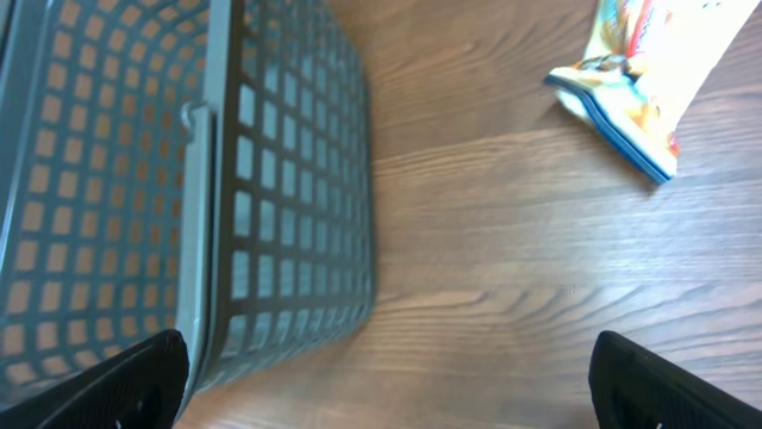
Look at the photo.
Prompt: How much do the fingers need to go left or right to get in line with the grey basket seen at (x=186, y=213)? Roughly is fine. Reply in plain English.
Response: From here, 4 inches left.

Prompt: how far forward along the gripper's axis is the grey basket relative to the finger tips
Roughly is fine. Reply in plain English.
Response: 4 inches in the pointing direction.

